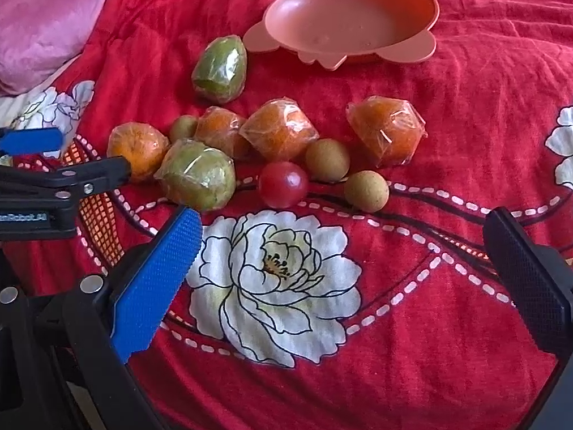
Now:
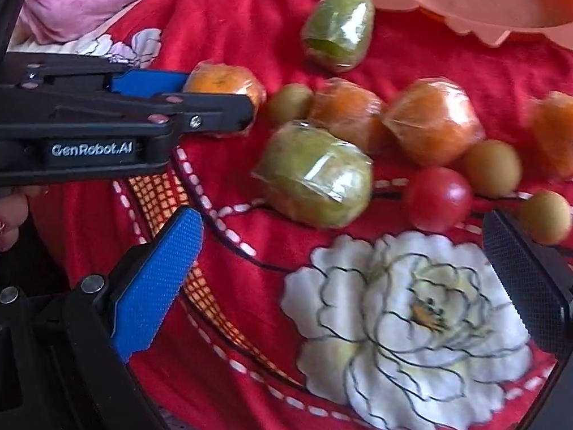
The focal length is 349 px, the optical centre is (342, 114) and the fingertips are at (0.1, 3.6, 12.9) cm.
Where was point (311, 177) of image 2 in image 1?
[187, 171]
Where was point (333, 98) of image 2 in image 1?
[208, 120]
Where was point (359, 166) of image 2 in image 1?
[223, 164]
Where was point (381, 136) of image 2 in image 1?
[242, 144]
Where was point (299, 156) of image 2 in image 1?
[181, 159]
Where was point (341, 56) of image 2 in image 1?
[220, 91]
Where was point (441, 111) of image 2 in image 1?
[278, 120]
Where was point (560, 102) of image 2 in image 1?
[371, 103]
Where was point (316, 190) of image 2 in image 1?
[192, 180]
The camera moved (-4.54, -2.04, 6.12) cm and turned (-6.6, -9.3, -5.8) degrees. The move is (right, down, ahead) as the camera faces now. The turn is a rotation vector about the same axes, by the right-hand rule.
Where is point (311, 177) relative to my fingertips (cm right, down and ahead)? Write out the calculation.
In image 1: (187, 171)
Lens distortion: too large to triangulate
Estimated depth ≈ 13.2 cm
Right of the camera = (x - centre x) · depth / focal length = (311 - 342) · 13.2 / 349 = -1.2 cm
Down from the camera = (y - centre y) · depth / focal length = (177 - 114) · 13.2 / 349 = 2.4 cm
Offset = (right, down, depth) - fingertips = (-1.2, 2.4, 13.2) - (0.1, 3.6, 12.9) = (-1.3, -1.2, 0.3) cm
Between the fingers? maybe
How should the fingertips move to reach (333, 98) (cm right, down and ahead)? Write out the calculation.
In image 1: (208, 120)
Lens distortion: too large to triangulate
Estimated depth ≈ 16.1 cm
Right of the camera = (x - centre x) · depth / focal length = (333 - 342) · 16.1 / 349 = -0.4 cm
Down from the camera = (y - centre y) · depth / focal length = (98 - 114) · 16.1 / 349 = -0.7 cm
Offset = (right, down, depth) - fingertips = (-0.4, -0.7, 16.1) - (0.1, 3.6, 12.9) = (-0.5, -4.3, 3.2) cm
Between the fingers? no
